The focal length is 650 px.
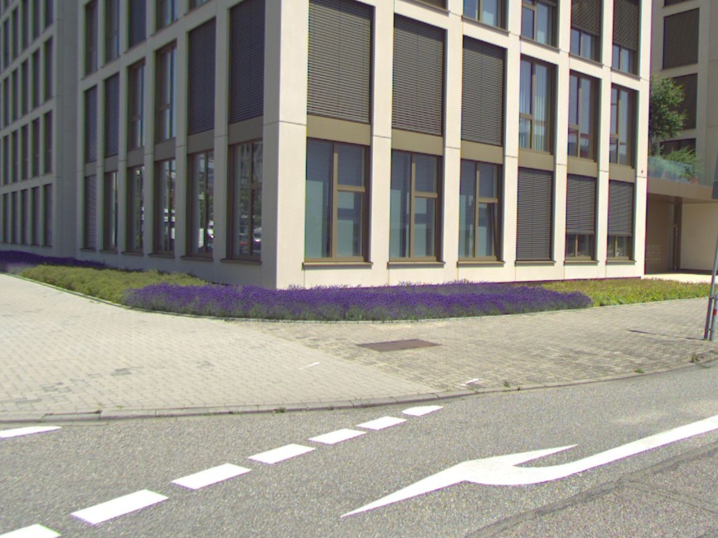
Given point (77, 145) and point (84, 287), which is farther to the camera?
point (77, 145)

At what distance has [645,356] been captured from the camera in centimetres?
1005

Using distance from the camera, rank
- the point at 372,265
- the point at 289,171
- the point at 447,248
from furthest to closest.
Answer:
the point at 447,248 > the point at 372,265 > the point at 289,171

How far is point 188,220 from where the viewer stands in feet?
65.2

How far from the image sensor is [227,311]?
12.2m

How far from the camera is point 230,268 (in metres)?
17.3

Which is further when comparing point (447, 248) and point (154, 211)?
point (154, 211)

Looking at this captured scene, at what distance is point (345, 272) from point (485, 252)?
598 centimetres

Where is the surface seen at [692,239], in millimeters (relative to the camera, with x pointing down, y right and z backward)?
(-1602, 18630, -35872)

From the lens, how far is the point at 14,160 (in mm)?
40319

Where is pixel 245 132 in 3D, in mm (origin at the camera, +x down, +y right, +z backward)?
(-3368, -2896, -16778)

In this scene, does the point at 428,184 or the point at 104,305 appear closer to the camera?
the point at 104,305

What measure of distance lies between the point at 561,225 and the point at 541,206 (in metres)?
1.08

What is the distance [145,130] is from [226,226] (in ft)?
21.5

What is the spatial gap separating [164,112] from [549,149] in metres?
13.1

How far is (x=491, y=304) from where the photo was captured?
14.0 metres

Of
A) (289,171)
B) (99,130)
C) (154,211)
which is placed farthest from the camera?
(99,130)

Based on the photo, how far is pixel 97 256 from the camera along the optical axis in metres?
26.4

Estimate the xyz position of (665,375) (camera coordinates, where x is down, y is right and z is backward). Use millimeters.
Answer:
(1389, 4158, -8754)

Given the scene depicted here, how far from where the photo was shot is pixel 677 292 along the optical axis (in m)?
19.3

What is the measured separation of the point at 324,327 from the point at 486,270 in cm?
967

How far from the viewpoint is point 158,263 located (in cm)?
2125

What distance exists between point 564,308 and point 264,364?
9329mm
